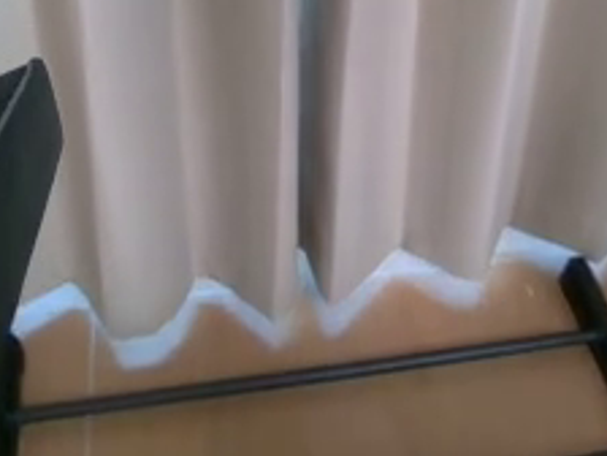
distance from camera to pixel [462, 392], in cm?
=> 114.0 cm.
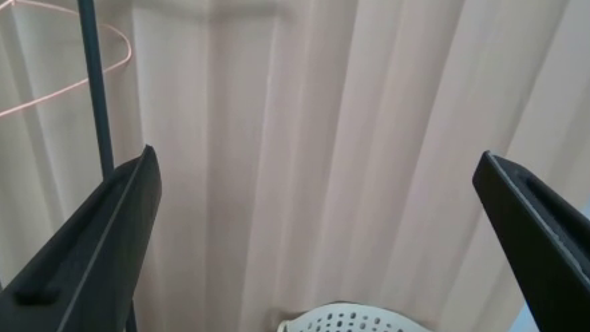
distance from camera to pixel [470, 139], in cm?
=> 92.3 cm.
